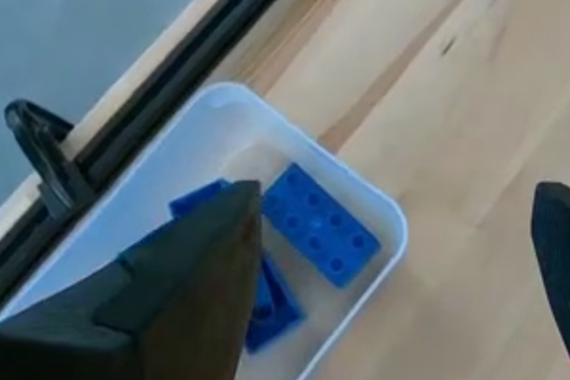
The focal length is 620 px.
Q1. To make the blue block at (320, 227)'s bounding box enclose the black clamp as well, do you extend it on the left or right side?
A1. Left.

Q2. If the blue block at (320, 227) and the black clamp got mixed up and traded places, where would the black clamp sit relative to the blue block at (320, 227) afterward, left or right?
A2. Right.

